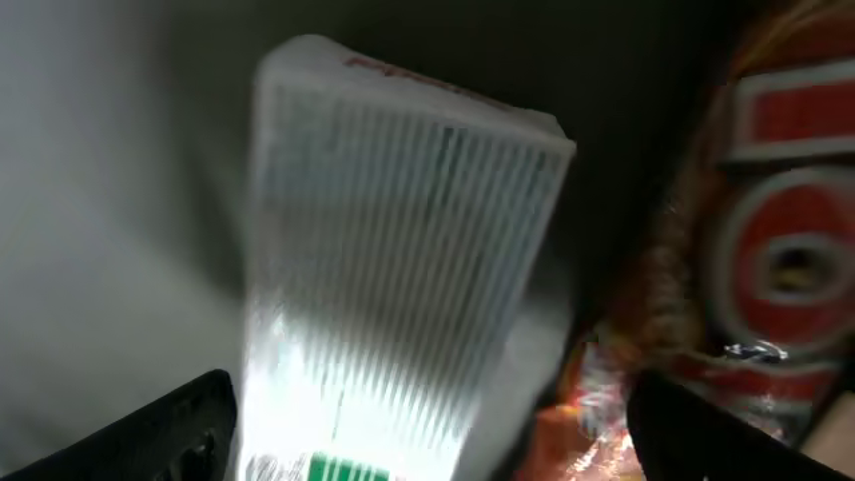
Supposing the image were spun a quarter turn four times, would the white ribbed pack seen at (402, 241) lie to the right or left of the orange crinkled wrapper seen at (601, 414)? left
A lid slides in horizontally and hides the orange crinkled wrapper seen at (601, 414) only after hiding the white ribbed pack seen at (402, 241). From which side of the image does it enter: right or left? left
